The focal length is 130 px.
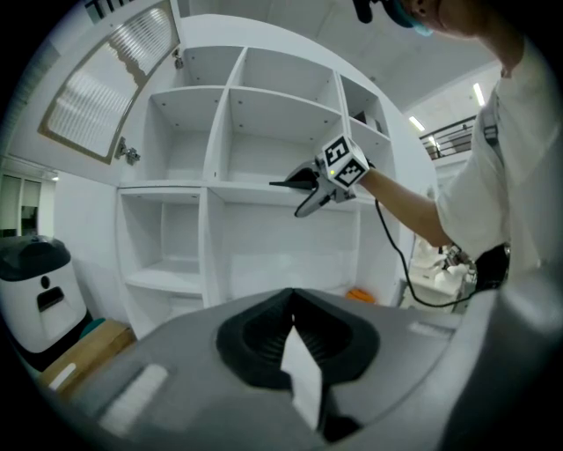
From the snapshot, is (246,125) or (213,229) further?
(246,125)

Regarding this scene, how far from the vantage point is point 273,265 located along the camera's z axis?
57.3 cm

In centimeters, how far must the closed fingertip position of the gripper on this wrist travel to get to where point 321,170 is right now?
25.4

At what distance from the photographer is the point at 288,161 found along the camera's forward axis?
1.920ft

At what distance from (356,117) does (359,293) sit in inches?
34.33

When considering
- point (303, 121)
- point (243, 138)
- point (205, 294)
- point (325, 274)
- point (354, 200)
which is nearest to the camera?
point (205, 294)

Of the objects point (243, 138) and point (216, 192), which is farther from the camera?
point (243, 138)

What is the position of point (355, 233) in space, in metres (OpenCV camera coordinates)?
(0.393, 0.056, 0.699)

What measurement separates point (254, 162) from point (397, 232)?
701 mm

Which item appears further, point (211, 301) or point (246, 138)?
point (246, 138)

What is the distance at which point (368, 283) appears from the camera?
61.9cm

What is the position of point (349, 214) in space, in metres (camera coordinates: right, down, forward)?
(0.348, -0.051, 0.685)

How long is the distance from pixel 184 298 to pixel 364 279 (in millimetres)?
916

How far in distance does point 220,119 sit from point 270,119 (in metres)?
0.23

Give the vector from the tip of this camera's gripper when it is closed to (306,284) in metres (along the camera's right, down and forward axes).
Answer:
(0.094, 0.243, 0.508)

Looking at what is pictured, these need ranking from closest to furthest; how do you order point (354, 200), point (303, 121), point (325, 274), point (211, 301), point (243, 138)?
point (211, 301)
point (354, 200)
point (303, 121)
point (243, 138)
point (325, 274)

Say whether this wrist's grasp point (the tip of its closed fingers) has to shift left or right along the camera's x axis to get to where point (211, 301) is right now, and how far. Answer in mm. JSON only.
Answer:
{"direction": "left", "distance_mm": 213}

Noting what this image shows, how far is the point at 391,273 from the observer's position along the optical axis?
0.50 meters

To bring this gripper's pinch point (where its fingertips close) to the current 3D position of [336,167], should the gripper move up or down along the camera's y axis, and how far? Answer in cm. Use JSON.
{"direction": "up", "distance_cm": 15.6}

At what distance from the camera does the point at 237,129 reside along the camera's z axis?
48.9 centimetres

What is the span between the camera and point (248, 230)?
1.777ft

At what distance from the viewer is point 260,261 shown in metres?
0.56

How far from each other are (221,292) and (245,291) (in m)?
0.14

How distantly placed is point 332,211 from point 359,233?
0.722 feet

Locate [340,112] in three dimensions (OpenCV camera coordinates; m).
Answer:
(0.206, -0.418, 0.392)

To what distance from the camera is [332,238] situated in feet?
2.15

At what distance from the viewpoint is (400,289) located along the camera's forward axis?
0.89 metres
